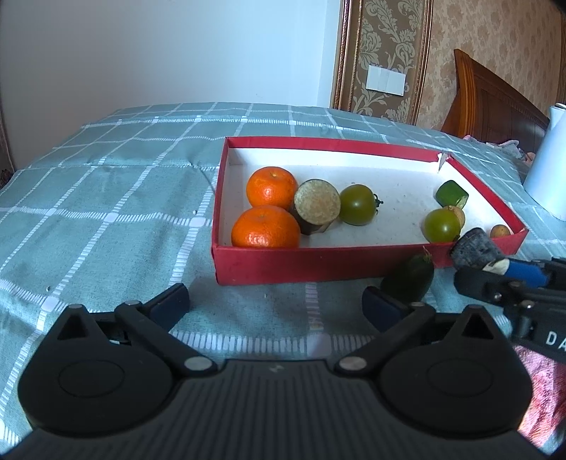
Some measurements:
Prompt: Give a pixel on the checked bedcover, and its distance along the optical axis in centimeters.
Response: (106, 198), 23 centimetres

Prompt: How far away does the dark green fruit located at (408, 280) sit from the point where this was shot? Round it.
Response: 14 centimetres

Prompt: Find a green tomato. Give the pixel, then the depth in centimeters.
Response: (358, 204), 21 centimetres

